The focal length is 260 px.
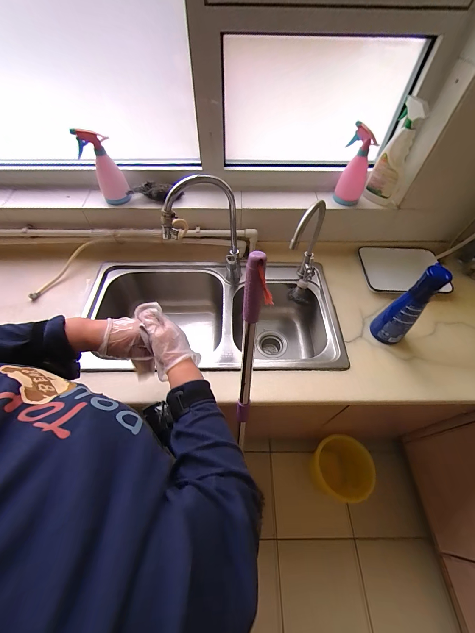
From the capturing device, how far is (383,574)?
1048 millimetres

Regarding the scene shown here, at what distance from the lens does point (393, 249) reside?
897mm

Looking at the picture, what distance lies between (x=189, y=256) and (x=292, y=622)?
4.715 feet

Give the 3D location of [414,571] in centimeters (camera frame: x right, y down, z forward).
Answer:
(71.7, 103.2, 103.9)

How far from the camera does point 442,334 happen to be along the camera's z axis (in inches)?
30.07

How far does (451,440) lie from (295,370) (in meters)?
1.006

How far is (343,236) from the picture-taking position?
946 mm

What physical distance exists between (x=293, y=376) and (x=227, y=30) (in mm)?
844

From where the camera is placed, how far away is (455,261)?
3.119 ft

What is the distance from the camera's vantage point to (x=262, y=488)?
1.228 meters

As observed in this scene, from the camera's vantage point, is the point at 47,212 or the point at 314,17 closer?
the point at 314,17

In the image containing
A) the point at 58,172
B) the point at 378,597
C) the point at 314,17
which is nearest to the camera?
the point at 314,17

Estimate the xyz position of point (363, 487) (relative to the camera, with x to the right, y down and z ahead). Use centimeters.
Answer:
(48.9, 66.4, 99.8)

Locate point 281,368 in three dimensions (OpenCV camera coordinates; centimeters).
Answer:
(11.7, 13.7, 68.0)

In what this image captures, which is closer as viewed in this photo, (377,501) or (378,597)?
(378,597)

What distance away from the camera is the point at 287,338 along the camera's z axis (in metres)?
0.937

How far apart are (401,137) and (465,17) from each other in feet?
0.710

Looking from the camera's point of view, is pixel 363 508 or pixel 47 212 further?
pixel 363 508

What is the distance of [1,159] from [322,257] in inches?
41.54

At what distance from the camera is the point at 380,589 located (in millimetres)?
1014

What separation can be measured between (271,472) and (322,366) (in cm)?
85.2

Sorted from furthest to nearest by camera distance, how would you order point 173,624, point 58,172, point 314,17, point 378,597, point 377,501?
point 377,501, point 378,597, point 58,172, point 314,17, point 173,624

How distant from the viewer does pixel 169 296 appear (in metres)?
0.958
